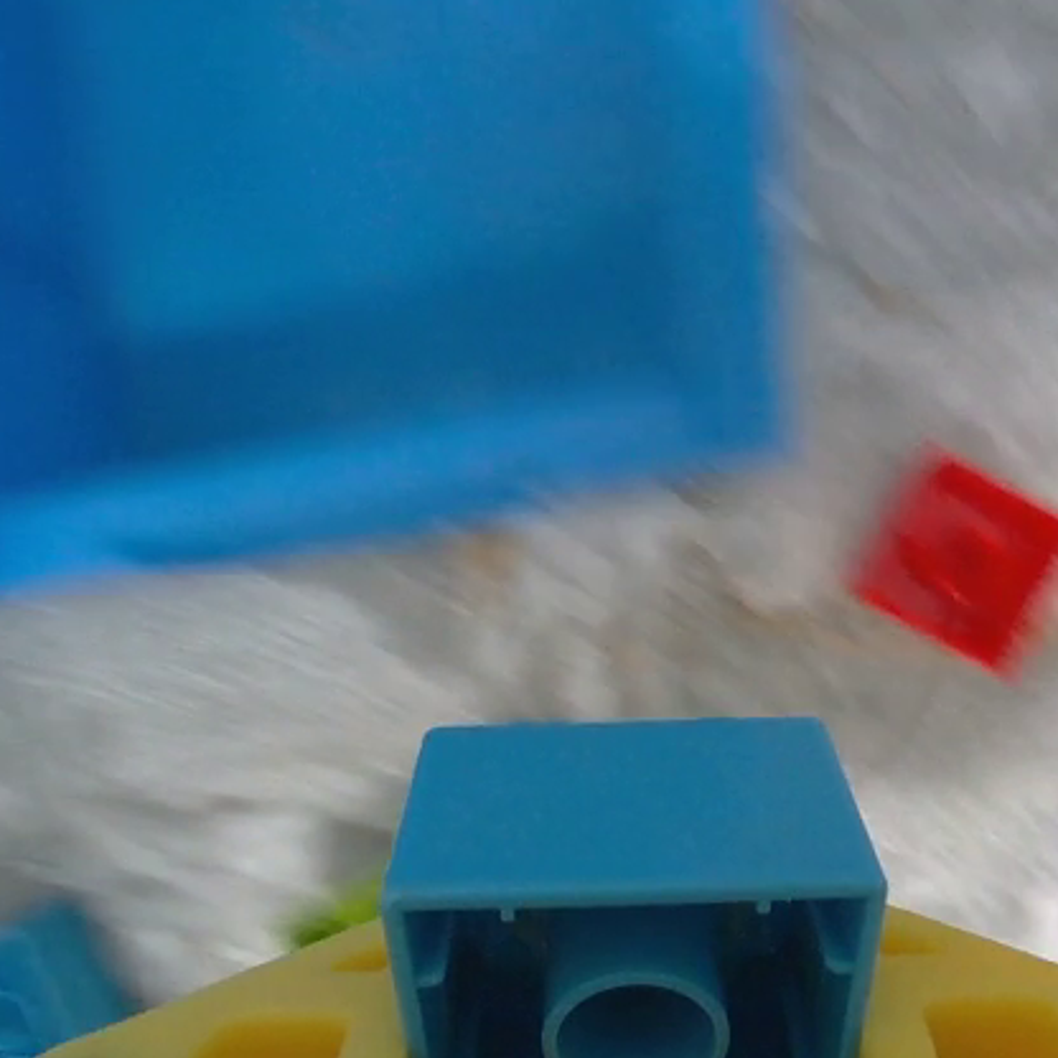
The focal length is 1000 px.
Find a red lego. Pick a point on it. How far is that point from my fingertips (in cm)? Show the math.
Where the fingertips would meet: at (630, 952), depth ≈ 9.3 cm
Red lego: at (967, 555), depth ≈ 18.6 cm
Forward = object depth - fingertip depth = 18.6 - 9.3 = 9.3 cm
Right of the fingertips ≈ 6.4 cm
Down from the fingertips ≈ -3.9 cm
Straight-line distance = √(forward² + right² + down²) = √(9.3² + 6.4² + (-3.9)²) = 11.9 cm
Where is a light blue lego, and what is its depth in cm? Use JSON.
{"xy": [634, 944], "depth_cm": 7.0}
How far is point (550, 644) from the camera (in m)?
0.216
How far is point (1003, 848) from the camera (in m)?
0.207
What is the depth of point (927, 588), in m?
0.189
